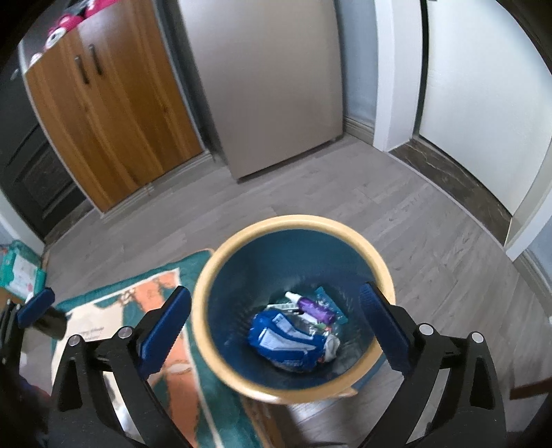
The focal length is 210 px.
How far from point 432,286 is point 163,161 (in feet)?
3.56

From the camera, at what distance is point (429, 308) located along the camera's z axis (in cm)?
41.6

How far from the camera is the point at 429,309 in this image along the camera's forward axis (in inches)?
16.30

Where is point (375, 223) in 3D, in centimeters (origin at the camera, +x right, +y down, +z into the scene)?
(30.9, -1.6, 61.1)

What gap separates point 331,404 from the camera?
0.33 meters

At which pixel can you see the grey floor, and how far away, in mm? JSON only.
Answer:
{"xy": [431, 241], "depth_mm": 530}

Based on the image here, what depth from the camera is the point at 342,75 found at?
2.463 ft

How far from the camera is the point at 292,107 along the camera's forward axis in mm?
692

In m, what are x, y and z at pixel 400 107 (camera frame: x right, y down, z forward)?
(0.540, -0.524, 0.699)

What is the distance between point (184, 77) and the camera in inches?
25.74

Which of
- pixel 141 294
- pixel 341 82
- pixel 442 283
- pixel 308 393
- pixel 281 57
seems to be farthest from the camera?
pixel 341 82

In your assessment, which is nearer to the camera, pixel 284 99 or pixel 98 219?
pixel 284 99

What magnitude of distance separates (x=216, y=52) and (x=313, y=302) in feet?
2.37

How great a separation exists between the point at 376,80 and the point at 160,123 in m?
0.90

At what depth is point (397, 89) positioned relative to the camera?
61.8cm

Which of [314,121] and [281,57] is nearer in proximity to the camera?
[281,57]

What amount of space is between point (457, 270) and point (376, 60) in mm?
805

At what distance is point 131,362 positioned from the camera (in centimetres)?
4.7

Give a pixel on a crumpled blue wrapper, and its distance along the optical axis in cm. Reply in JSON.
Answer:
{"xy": [286, 339], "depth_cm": 35.4}
